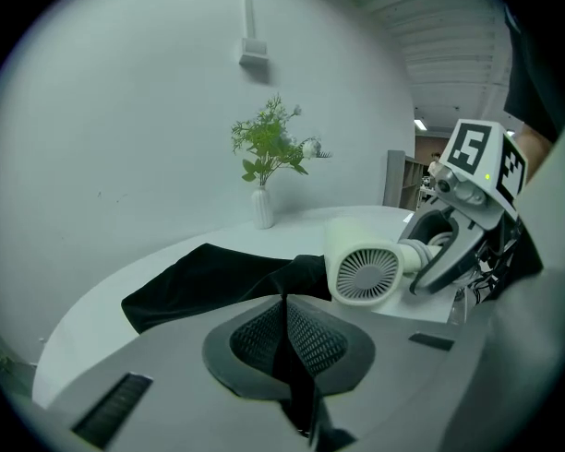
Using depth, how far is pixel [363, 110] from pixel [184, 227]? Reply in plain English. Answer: About 107.2 cm apart.
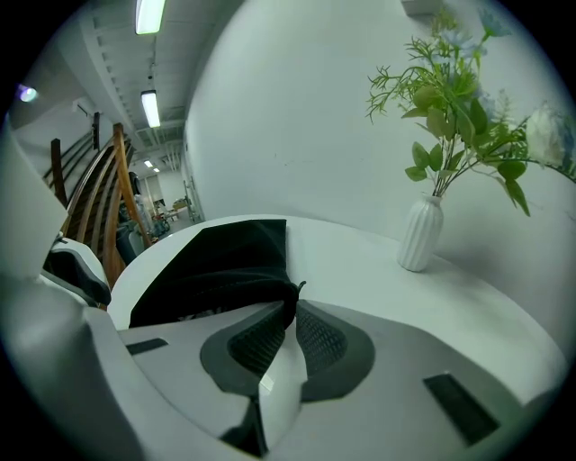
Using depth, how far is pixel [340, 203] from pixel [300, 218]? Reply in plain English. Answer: About 14.7 cm apart.
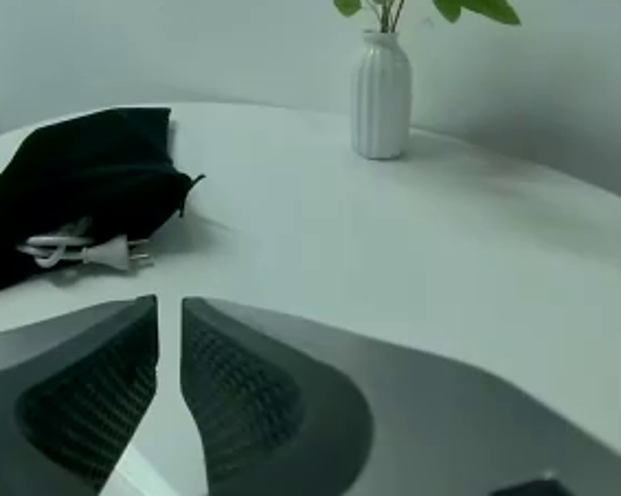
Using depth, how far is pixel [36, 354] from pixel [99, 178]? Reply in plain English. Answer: About 20.7 cm apart.
